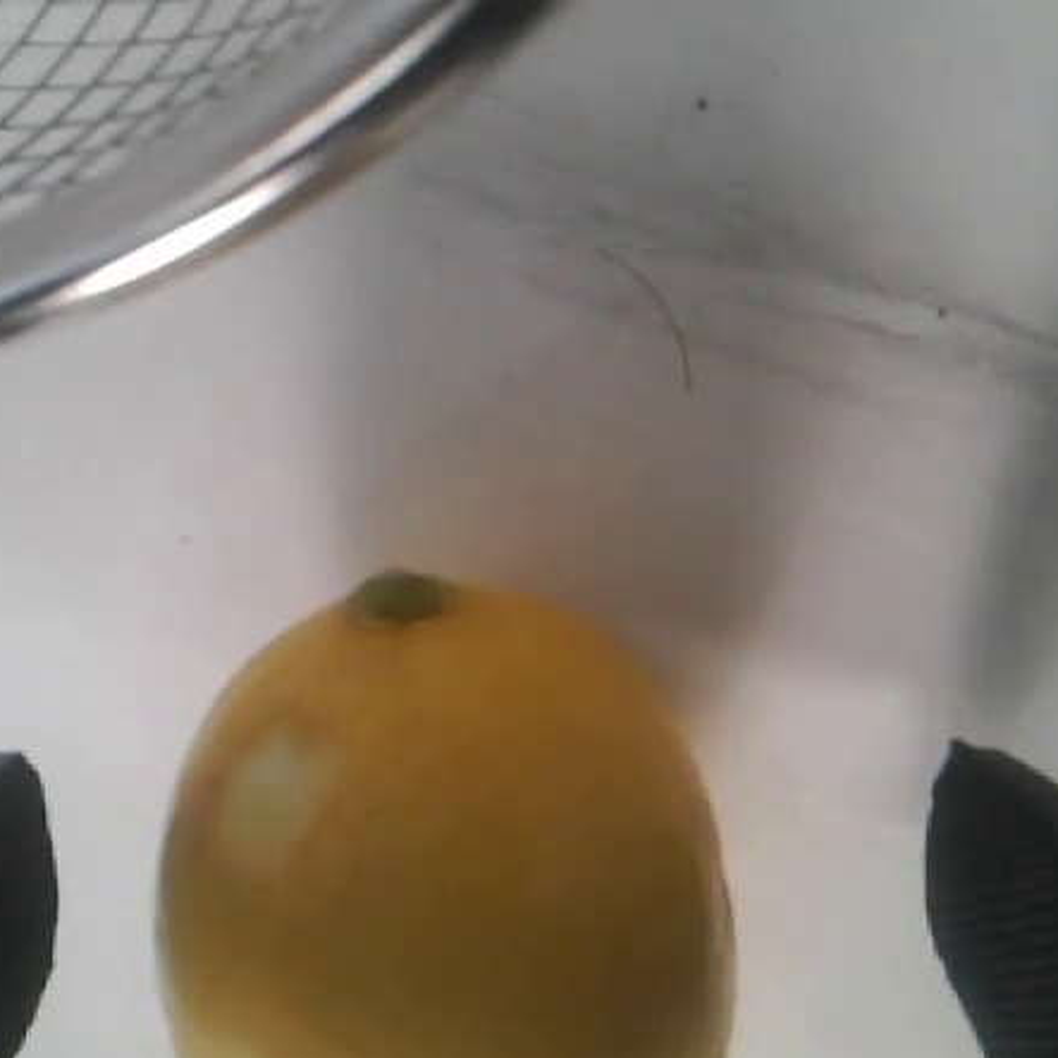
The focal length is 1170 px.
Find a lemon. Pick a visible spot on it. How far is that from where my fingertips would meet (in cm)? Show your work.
Where the fingertips would meet: at (492, 833), depth ≈ 12.0 cm
Lemon: at (445, 901), depth ≈ 9.7 cm
Ahead = object depth - fingertip depth = 9.7 - 12.0 = -2.3 cm
Right of the fingertips ≈ -0.4 cm
Down from the fingertips ≈ -0.1 cm
Distance = √(ahead² + right² + down²) = √((-2.3)² + (-0.4)² + (-0.1)²) = 2.3 cm
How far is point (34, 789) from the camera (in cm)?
11.4
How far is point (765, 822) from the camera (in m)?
0.142
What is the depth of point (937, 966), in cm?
14.0
